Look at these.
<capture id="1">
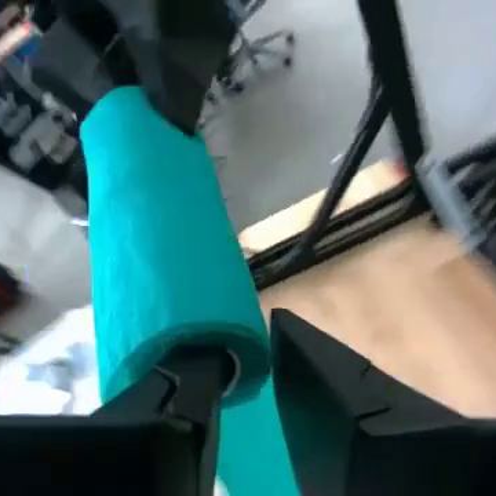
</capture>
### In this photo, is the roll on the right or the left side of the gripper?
Left

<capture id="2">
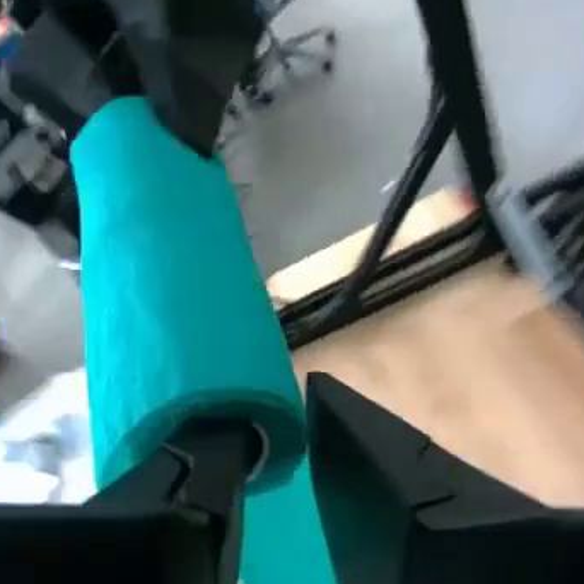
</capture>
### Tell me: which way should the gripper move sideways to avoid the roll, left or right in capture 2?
Right

